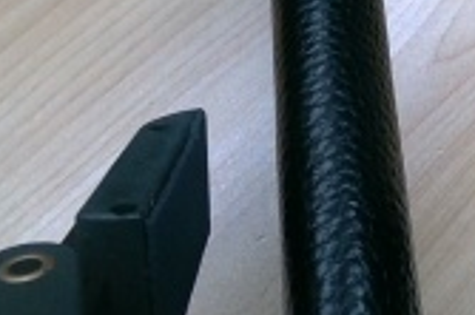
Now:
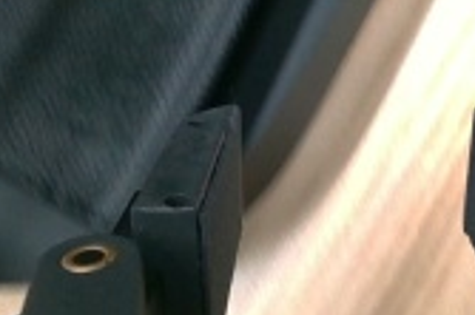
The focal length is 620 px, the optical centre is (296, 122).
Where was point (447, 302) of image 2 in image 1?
out of view
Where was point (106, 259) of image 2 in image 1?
on the gripper
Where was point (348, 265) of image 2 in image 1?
out of view
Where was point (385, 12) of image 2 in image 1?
out of view
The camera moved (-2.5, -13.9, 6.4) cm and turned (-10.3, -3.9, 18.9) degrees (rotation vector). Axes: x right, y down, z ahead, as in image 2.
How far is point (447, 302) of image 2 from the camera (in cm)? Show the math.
Same point in image 1: out of view, so can't triangulate
Depth by eye ≈ 14.8 cm
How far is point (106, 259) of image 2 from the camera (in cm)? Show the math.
Same point in image 1: it moves with the camera, so can't triangulate
Depth by eye ≈ 7.1 cm
